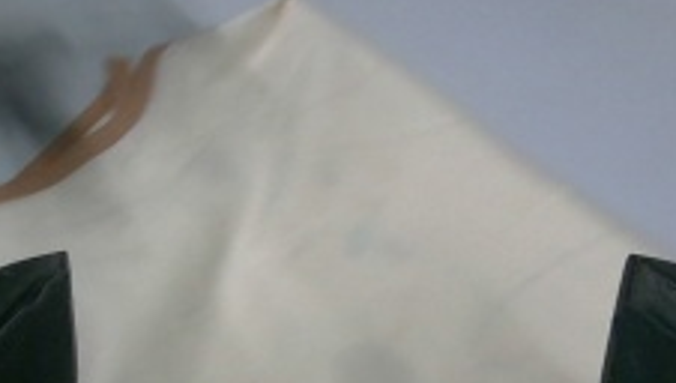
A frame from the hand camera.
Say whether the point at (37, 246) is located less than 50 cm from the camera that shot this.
Yes.
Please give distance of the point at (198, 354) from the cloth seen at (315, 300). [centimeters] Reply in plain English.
Straight-line distance, the point at (198, 354) to the cloth seen at (315, 300): 4.1 cm.
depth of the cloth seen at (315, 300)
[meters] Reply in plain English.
The range from the camera to the cloth seen at (315, 300) is 0.211 m.
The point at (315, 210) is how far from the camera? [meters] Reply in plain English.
Seen from the camera, the point at (315, 210) lies at a depth of 0.241 m.
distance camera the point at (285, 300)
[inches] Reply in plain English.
The point at (285, 300) sits 8.3 in from the camera.
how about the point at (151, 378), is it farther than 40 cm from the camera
No.
